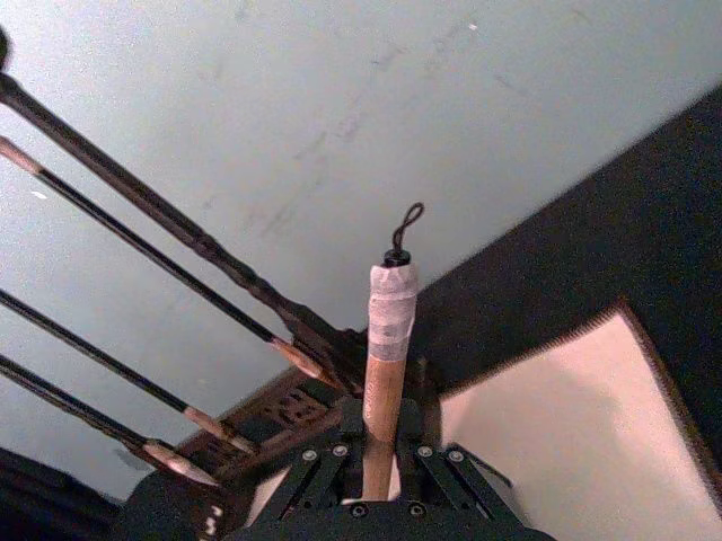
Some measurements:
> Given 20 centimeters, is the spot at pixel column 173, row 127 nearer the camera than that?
no
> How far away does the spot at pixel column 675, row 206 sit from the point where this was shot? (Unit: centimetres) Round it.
28 centimeters
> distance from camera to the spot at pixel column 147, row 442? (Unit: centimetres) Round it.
38 centimeters
